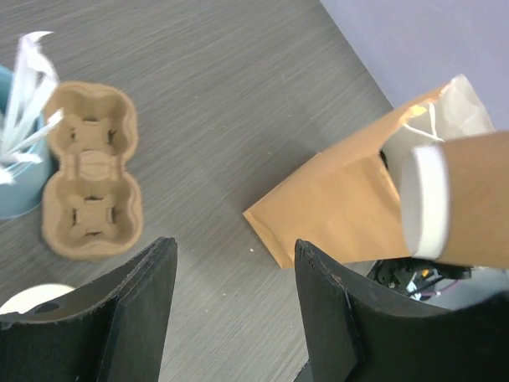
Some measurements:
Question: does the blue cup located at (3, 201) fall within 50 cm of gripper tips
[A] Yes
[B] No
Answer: [A]

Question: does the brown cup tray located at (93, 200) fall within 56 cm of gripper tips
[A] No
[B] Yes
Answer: [B]

